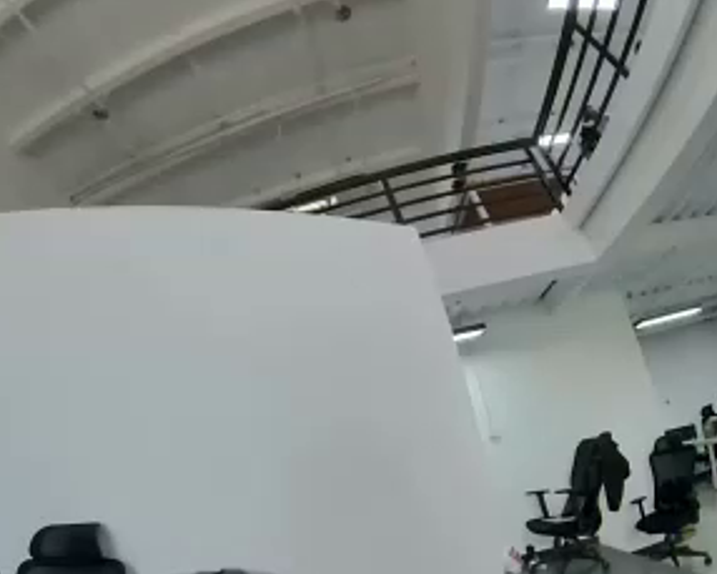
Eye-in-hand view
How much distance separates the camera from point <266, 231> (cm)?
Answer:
151.8 cm
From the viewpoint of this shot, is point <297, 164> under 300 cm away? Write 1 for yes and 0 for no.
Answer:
0
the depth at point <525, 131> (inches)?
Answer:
272.9 in
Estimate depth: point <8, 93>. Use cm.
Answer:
340.2 cm
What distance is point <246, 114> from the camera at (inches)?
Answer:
208.8 in
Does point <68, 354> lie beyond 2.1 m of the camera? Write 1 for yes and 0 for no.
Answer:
0
